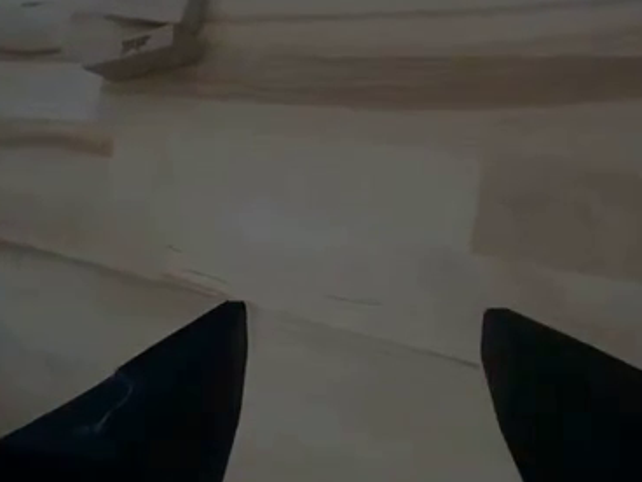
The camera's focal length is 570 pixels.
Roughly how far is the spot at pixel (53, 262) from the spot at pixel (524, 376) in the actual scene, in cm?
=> 36.8 cm.
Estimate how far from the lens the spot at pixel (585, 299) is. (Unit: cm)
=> 23.1 cm.
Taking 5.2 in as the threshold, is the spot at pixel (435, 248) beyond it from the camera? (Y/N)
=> Y.
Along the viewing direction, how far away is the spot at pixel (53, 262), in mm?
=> 387 mm.
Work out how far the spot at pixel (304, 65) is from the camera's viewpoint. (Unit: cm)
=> 31.0 cm.
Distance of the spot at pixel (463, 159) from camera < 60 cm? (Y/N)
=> Y.
